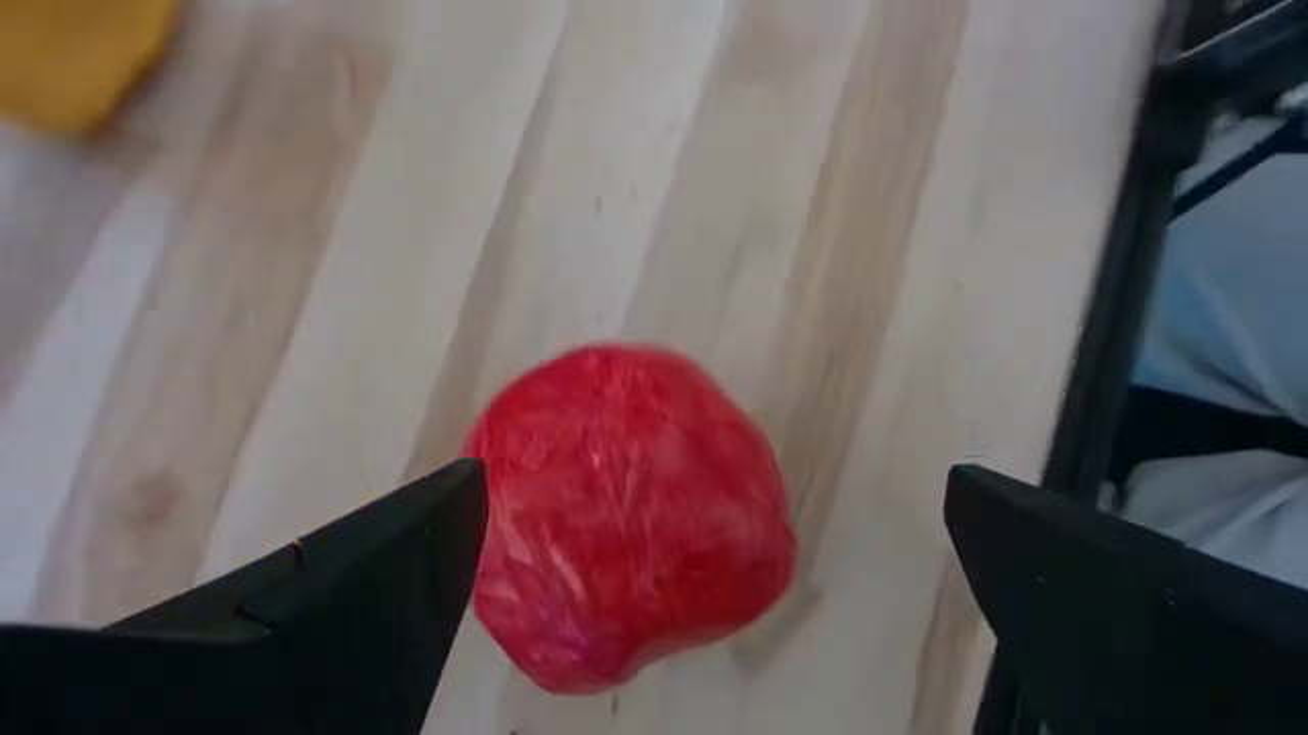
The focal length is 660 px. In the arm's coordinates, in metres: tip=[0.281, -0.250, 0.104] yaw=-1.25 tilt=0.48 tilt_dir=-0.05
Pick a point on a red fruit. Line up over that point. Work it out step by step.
Red fruit: at (636, 511)
Going straight down, the gripper lands at: (685, 478)
Offset right in the image ≈ -0.010 m
Offset up in the image ≈ -0.006 m
Image right, in the arm's axes = (cos(yaw), sin(yaw)) = (cos(-1.25), sin(-1.25)) = (0.315, -0.949)
Image up, in the arm's axes = (-sin(yaw), cos(yaw)) = (0.949, 0.315)
Move = offset right * image right + offset up * image up = -0.010 * (0.315, -0.949) + (-0.006) * (0.949, 0.315) = (-0.009, 0.008) m
New position = tip + move = (0.281, -0.250) + (-0.009, 0.008) = (0.272, -0.242) m
Distance to move = sqrt((-0.009)^2 + 0.008^2) = 0.012 m
Already lined up (within 0.02 m)? 0.012 < 0.02, so yes
